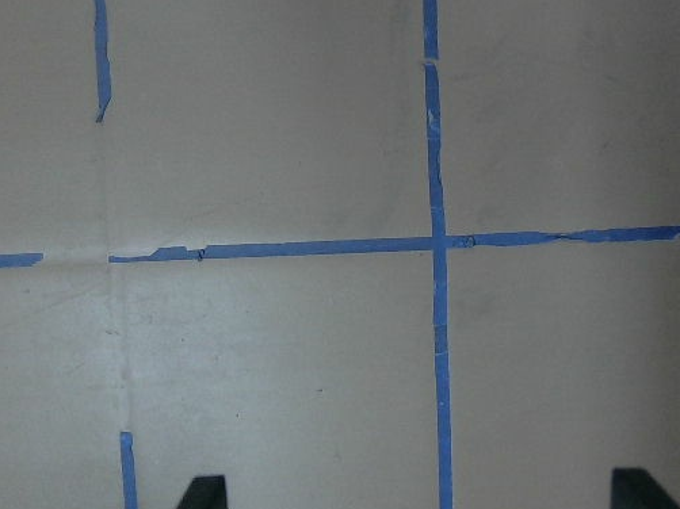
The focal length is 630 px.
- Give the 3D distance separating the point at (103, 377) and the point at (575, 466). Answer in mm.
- Approx. 370mm.
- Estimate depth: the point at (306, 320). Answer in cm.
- Approx. 48.2cm.
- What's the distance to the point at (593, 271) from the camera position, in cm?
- Approx. 46.3cm.
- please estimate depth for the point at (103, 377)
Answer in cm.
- Approx. 49.6cm.
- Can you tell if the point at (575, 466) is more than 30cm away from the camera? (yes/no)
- Yes.
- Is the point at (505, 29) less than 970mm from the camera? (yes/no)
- Yes.
